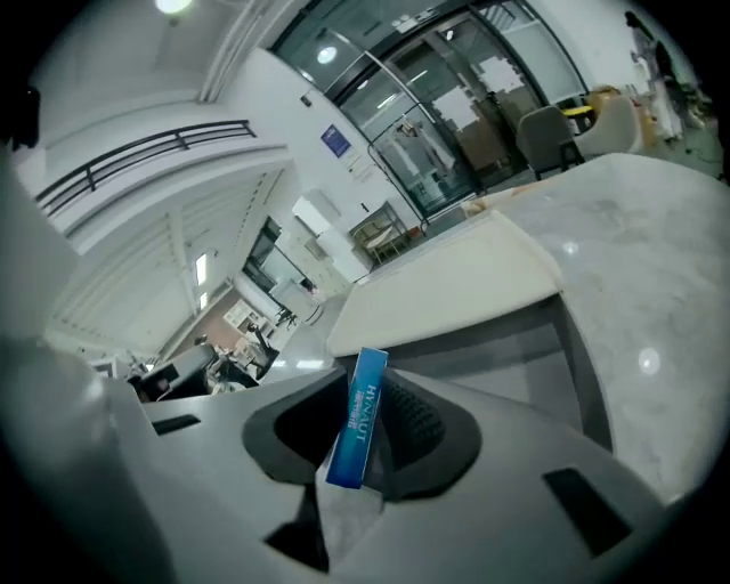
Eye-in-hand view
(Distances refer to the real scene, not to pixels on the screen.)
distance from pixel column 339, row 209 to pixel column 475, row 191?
roughly 7.1 ft
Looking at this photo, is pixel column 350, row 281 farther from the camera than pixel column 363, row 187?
yep
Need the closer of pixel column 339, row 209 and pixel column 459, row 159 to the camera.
pixel column 459, row 159
